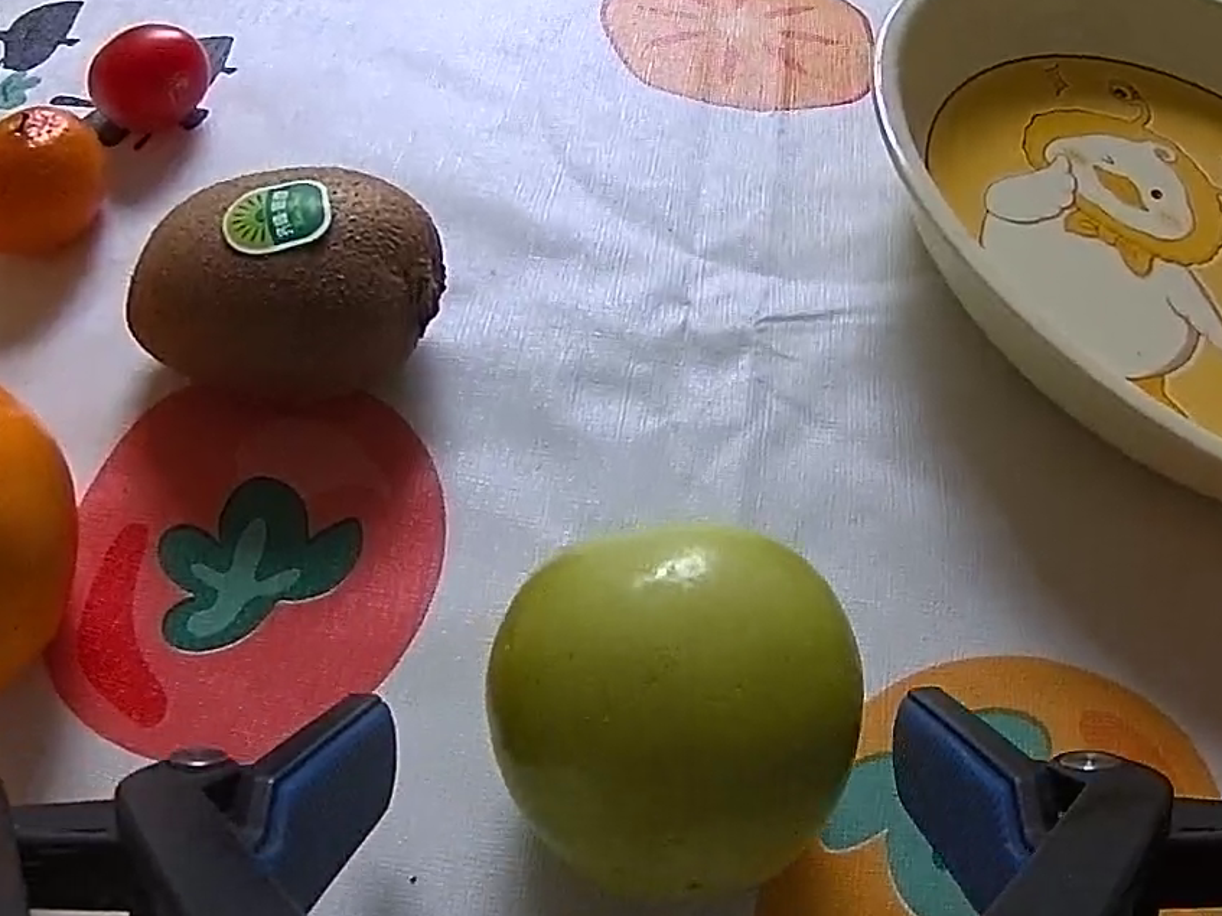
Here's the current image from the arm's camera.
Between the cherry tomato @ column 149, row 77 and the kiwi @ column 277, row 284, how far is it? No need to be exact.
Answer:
They're about 10 cm apart.
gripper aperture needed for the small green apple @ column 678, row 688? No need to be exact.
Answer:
Probably around 5 cm.
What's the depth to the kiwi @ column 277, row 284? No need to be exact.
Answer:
About 18 cm from the camera.
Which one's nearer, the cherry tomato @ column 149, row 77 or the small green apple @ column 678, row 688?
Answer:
The nearer one is the small green apple.
